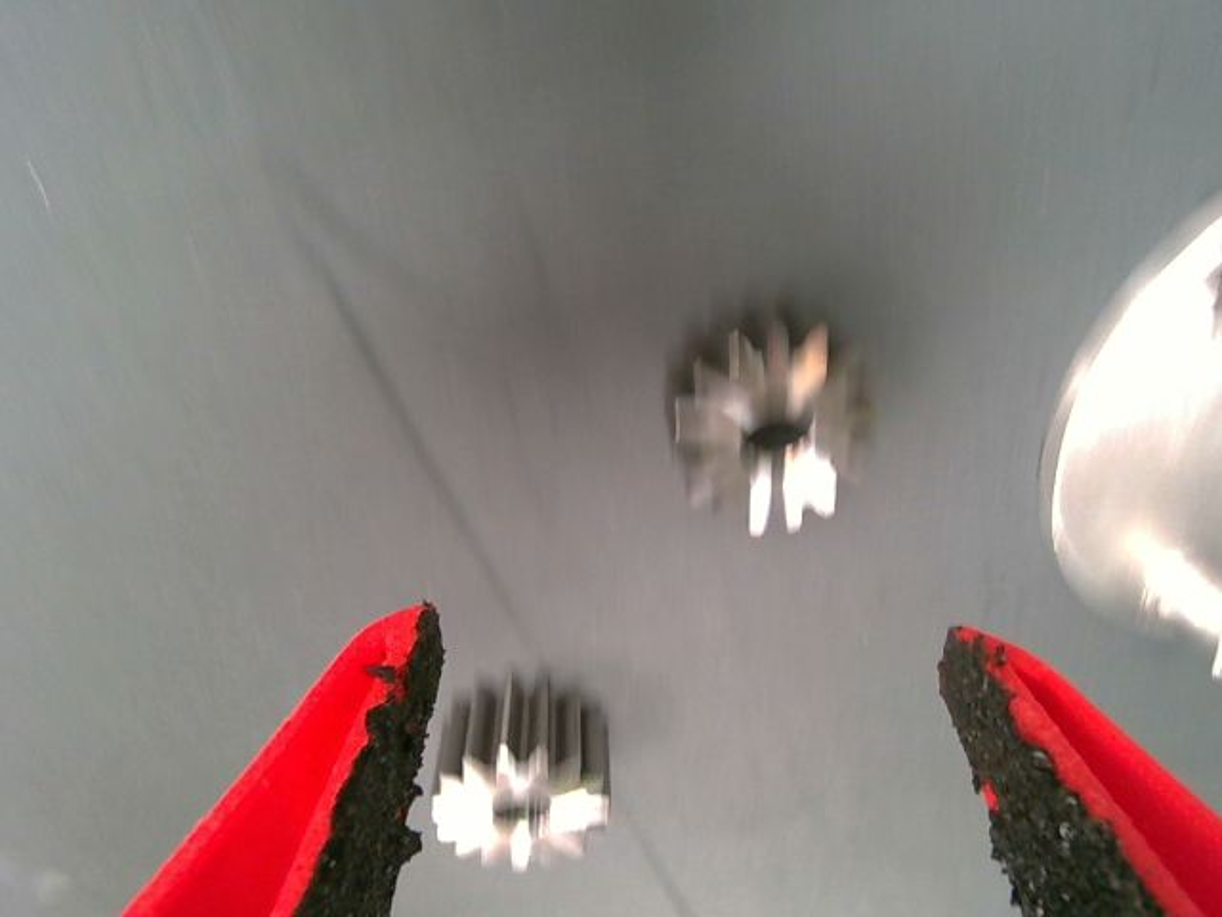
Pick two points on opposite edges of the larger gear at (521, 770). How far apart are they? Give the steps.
Real size ≈ 5.0 cm
Edge pixels: (436, 770), (608, 770)
Size in pixels = 608 - 436 = 172 px
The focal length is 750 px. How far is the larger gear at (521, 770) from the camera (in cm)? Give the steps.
Distance = focal length * real size / size in pixels = 750 * 5.0 / 172 = 21.8 cm
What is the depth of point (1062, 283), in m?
0.17
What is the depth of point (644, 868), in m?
0.29
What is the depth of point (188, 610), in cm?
20.2
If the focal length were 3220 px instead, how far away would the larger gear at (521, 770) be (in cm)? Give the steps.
Distance = focal length * real size / size in pixels = 3220 * 5.0 / 172 = 93.6 cm
